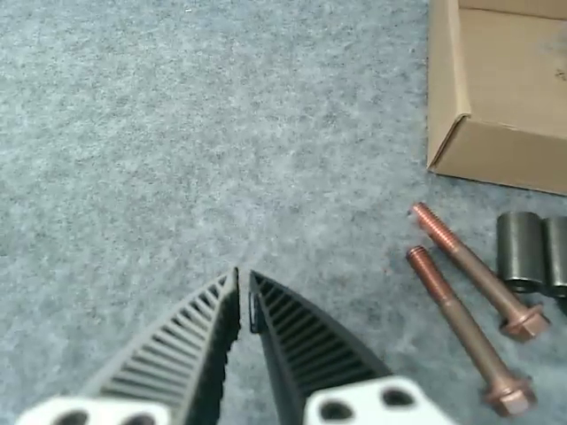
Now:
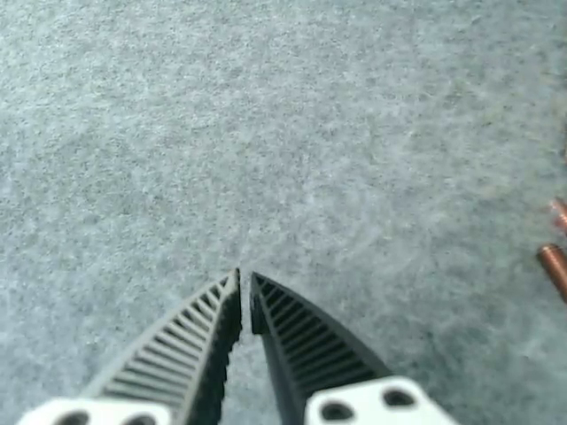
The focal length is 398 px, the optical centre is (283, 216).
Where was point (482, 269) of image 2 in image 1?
[360, 275]
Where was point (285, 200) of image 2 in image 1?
[176, 225]
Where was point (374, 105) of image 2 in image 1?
[259, 128]
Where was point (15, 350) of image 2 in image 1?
out of view
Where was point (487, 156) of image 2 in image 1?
[361, 170]
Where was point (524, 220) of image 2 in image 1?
[394, 227]
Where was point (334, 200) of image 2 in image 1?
[224, 221]
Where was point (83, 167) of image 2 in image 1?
out of view
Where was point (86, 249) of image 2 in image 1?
out of view
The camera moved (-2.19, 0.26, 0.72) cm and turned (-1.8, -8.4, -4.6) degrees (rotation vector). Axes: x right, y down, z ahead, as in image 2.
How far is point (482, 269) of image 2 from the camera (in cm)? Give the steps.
Same point in image 1: (360, 275)
Lens distortion: small
Corrected for the turn = (360, 275) rotated by (1.8, 8.4, 4.6) degrees = (417, 273)
Shift in x = 417 − 482 = -65 px
Pixels from centre = 417 − 283 = 134 px
Depth = (focal length × move right − pixels from centre × move ahead) / shift = (398 × (-2.19) − 134 × 0.72) / (-65) = (-871.62 − 96.48) / (-65) = -968.1 / (-65) = 14.9 cm
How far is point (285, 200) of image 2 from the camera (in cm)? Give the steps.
Same point in image 1: (176, 225)
Lens distortion: small
Corrected for the turn = (176, 225) rotated by (1.8, 8.4, 4.6) degrees = (237, 206)
Shift in x = 237 − 285 = -48 px
Pixels from centre = 237 − 283 = -46 px
Depth = (focal length × move right − pixels from centre × move ahead) / shift = (398 × (-2.19) − (-46) × 0.72) / (-48) = (-871.62 − (-33.12)) / (-48) = -838.5 / (-48) = 17.5 cm
